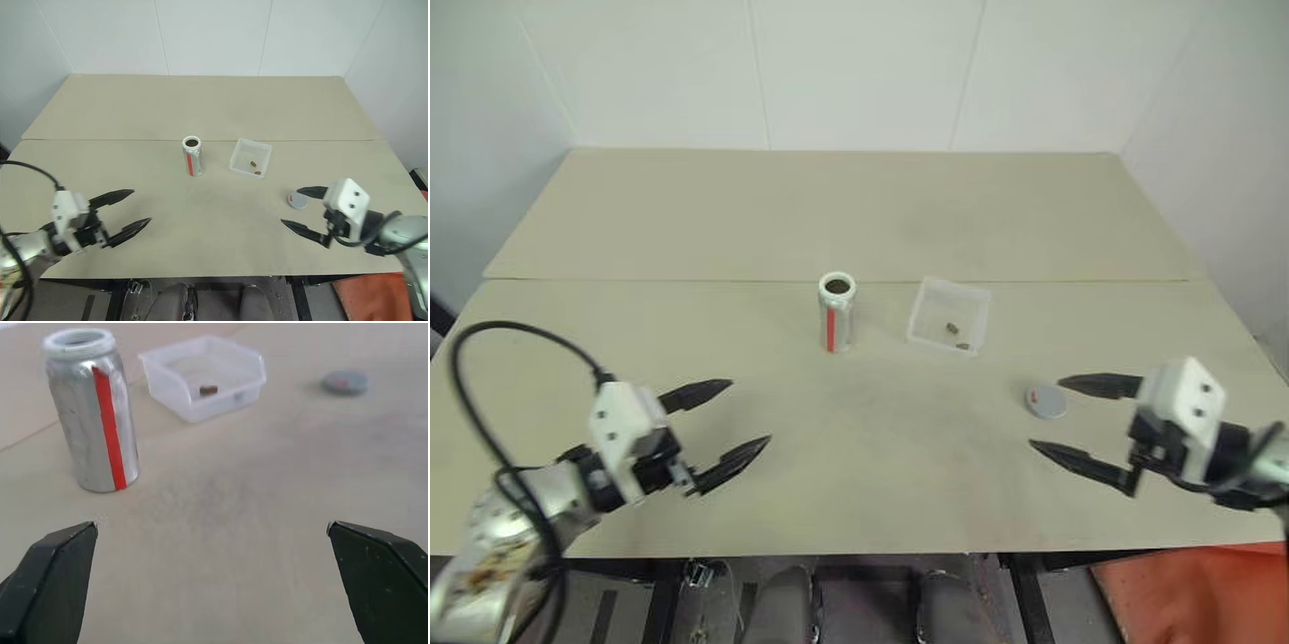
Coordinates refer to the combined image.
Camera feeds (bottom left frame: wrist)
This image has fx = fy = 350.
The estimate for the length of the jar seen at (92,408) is 5.1 in.
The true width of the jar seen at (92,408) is 2.2 in.
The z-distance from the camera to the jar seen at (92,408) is 9.9 in.
